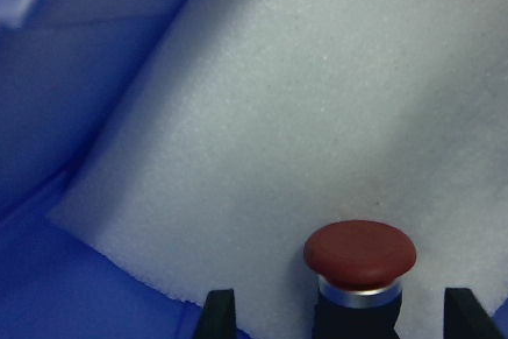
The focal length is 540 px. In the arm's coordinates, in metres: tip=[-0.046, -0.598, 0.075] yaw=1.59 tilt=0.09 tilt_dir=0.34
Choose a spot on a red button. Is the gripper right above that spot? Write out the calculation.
Red button: pixel (359, 253)
Spot straight below the gripper: (331, 284)
Gap right in the picture ≈ 0.010 m
Gap up in the picture ≈ 0.009 m
Picture right, in the arm's axes = (cos(yaw), sin(yaw)) = (cos(1.59), sin(1.59)) = (-0.019, 1.000)
Picture up, in the arm's axes = (-sin(yaw), cos(yaw)) = (-1.000, -0.019)
Move = gap right · picture right + gap up · picture up = 0.010 · (-0.019, 1.000) + 0.009 · (-1.000, -0.019) = (-0.009, 0.010) m
New position = tip + move = (-0.046, -0.598) + (-0.009, 0.010) = (-0.055, -0.588) m
Length of the move = √((-0.009)² + 0.010²) = 0.013 m
Lined up (within 0.02 m)? 0.013 < 0.02, so yes
